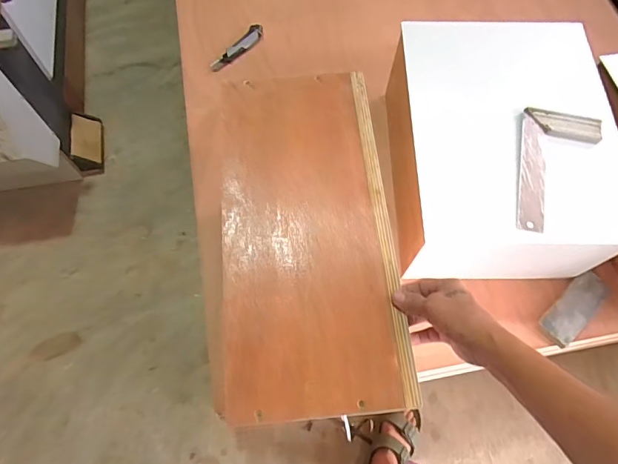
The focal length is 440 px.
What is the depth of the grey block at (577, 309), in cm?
88.9
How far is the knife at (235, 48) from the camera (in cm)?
113.5
